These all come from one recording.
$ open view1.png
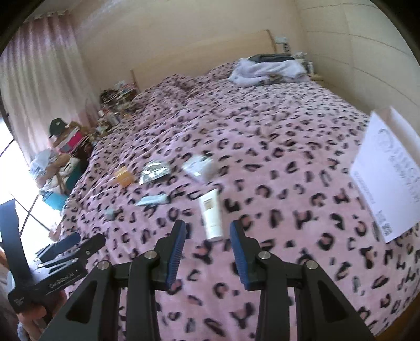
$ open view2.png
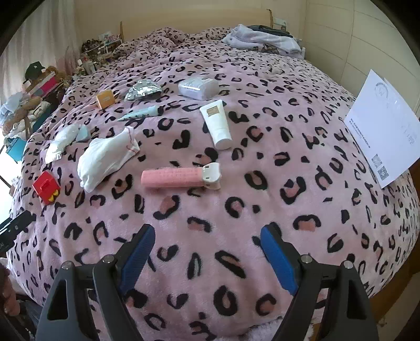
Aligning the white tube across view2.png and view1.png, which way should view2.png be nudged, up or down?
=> down
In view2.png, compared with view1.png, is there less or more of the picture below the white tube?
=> more
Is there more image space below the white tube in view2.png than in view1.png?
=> yes
